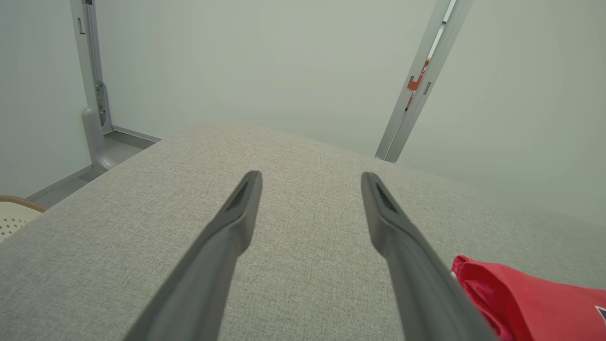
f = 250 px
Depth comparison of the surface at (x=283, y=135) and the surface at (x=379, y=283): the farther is the surface at (x=283, y=135).
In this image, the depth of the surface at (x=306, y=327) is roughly 0.19 m.
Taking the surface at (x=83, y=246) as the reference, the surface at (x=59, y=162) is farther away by 0.40 m.
